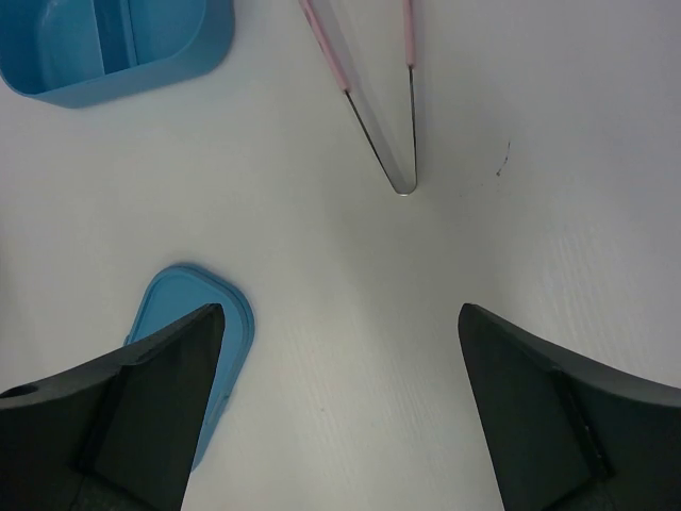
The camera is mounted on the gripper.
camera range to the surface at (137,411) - 8.9 cm.
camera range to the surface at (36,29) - 35.0 cm.
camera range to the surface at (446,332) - 29.3 cm.
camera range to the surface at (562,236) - 27.0 cm.
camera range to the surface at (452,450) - 29.7 cm.
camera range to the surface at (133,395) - 8.7 cm.
